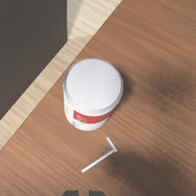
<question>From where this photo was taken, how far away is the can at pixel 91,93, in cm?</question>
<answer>26.8</answer>
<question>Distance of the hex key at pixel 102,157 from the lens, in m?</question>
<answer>0.347</answer>
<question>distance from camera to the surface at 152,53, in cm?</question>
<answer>42.7</answer>
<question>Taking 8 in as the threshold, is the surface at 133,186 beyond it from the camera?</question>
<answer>Yes.</answer>
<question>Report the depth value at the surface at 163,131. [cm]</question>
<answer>38.0</answer>
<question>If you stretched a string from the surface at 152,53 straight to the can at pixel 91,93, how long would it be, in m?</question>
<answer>0.205</answer>
